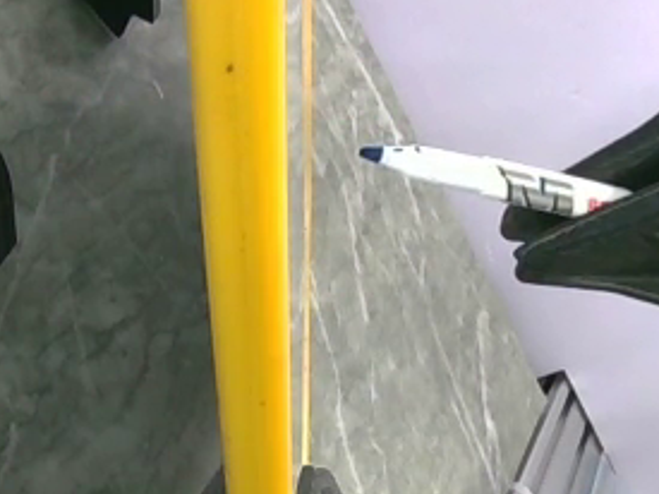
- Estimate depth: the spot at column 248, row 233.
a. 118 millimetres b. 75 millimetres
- b
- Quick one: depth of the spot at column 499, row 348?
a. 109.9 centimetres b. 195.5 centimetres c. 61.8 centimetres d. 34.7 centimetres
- c
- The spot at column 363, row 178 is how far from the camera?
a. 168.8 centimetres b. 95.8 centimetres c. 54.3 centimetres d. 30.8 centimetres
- c
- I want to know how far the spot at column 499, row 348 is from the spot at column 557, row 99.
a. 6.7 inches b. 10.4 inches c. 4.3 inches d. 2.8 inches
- a
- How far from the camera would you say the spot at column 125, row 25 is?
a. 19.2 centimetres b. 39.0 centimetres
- b
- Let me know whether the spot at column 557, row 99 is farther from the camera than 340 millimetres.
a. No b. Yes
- b
